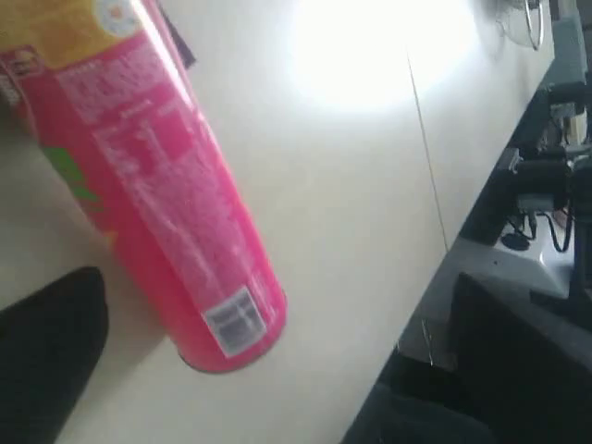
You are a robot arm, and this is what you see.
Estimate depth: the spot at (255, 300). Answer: ~21.0 cm
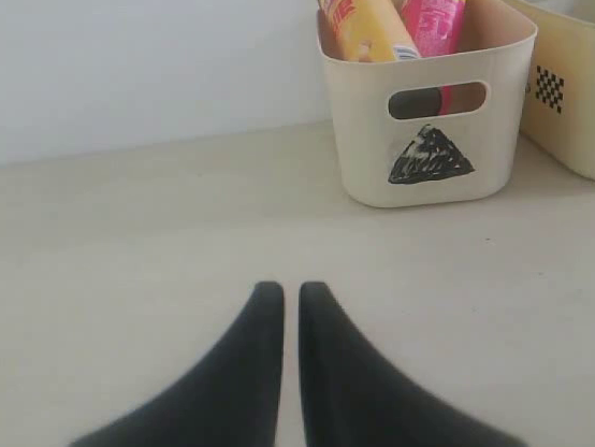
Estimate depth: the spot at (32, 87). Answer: ~62.8 cm
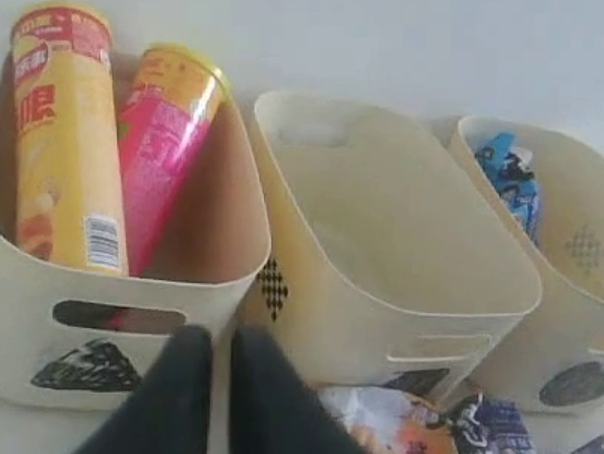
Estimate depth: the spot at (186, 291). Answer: ~40.8 cm
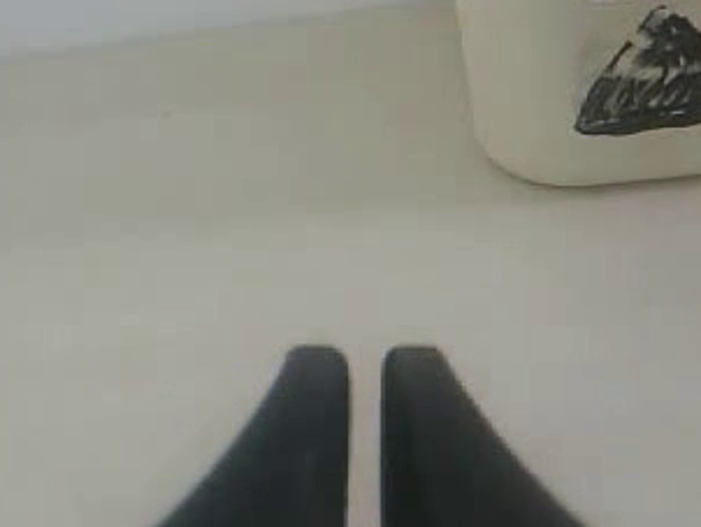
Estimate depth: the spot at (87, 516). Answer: ~37.7 cm
